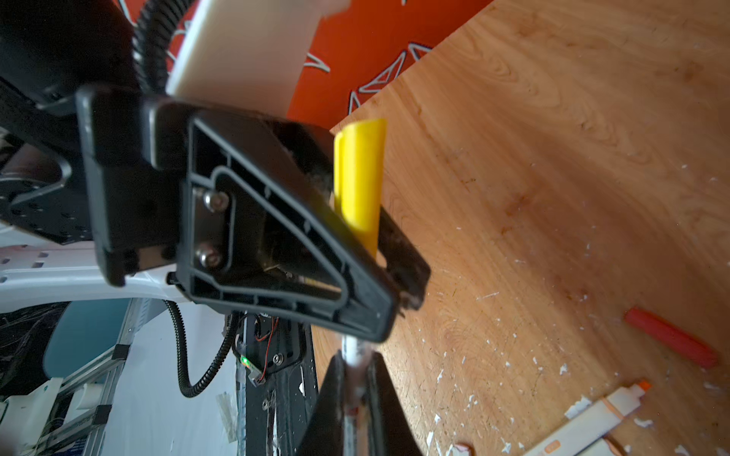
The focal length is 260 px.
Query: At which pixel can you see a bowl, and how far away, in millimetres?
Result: I don't see any bowl in this image.
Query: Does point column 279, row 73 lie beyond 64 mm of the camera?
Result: Yes.
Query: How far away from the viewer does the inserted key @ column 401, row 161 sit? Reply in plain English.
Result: I'd need a view that shows the inserted key, and this one doesn't.
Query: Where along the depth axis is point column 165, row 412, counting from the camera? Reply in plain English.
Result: Point column 165, row 412 appears at a camera distance of 422 mm.
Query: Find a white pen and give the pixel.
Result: column 352, row 349
